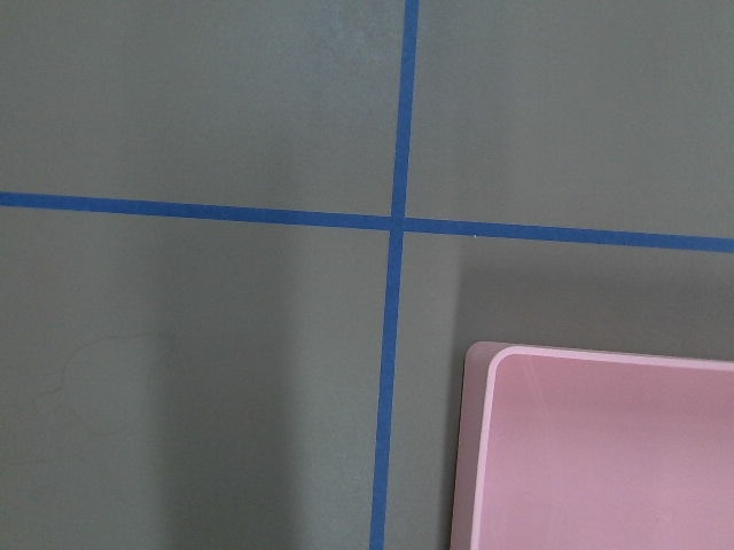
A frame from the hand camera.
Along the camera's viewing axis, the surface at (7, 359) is 37.4 cm out.
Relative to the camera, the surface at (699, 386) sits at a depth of 38.5 cm.
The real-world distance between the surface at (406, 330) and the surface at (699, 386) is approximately 21.7 cm.
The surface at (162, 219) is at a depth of 37.7 cm.
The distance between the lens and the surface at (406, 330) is 38.2 cm.
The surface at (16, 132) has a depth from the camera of 37.5 cm.
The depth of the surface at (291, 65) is 38.0 cm.
